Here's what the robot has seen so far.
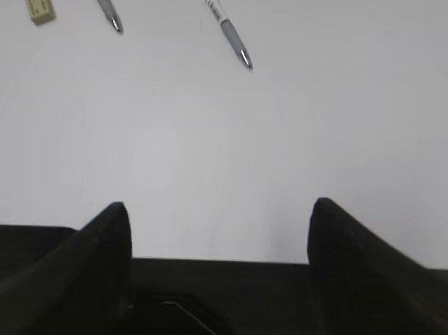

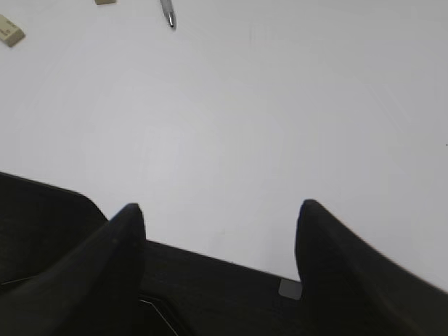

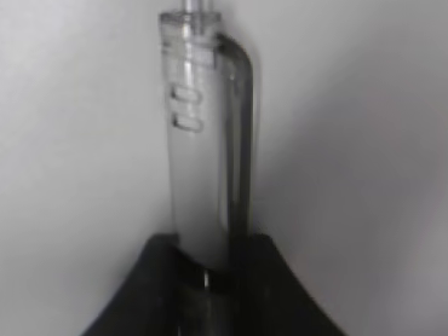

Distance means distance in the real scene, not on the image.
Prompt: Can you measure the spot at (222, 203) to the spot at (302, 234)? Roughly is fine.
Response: 2 centimeters

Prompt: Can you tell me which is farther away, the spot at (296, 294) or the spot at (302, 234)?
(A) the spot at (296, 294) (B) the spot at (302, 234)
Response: B

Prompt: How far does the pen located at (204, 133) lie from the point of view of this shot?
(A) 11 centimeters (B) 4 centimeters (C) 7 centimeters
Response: A

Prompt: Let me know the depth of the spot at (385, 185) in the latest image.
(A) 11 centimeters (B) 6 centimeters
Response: A

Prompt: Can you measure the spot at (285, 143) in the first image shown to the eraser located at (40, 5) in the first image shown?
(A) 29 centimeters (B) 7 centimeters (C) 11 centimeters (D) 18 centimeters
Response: A

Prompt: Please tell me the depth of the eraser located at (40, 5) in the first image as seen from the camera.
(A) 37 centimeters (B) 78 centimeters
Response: A

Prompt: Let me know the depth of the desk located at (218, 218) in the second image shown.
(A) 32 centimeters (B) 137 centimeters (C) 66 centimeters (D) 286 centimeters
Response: A

